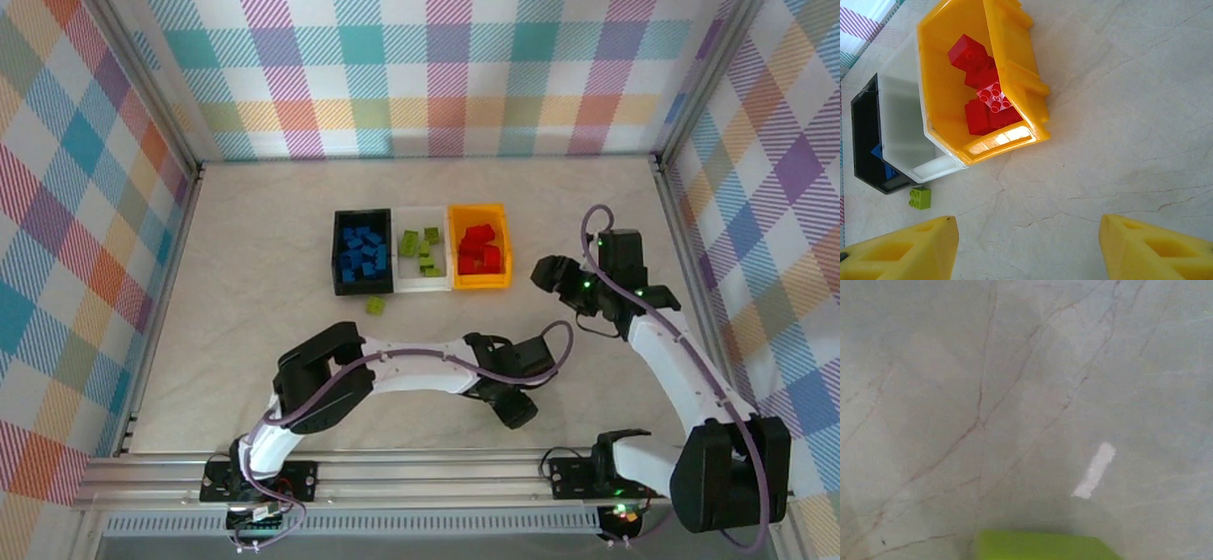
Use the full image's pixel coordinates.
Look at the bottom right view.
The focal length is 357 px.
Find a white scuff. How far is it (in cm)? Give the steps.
Location: (1093, 470)
Edge pixels: (1079, 498), (1111, 444)
Apparent span = √((1111 - 1079)² + (498 - 444)²) = 63 px
Actual span ≈ 1.6 cm
Depth = focal length × actual span / apparent span = 357 × 1.6 / 63 = 9.1 cm
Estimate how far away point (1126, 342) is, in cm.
8.9
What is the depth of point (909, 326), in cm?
8.5
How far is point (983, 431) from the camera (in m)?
0.089
